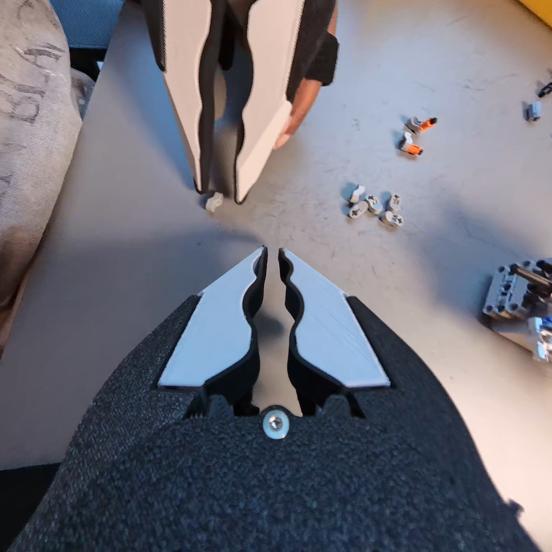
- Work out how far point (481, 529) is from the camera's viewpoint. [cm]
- Around 3.9 centimetres.
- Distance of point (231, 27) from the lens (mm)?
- 141 millimetres from the camera.
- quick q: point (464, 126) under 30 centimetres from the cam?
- yes
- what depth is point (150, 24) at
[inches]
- Looks like 4.6 inches.
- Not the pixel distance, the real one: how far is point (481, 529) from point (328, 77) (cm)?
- About 19.9 centimetres.
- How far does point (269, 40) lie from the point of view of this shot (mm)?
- It's 113 millimetres away.
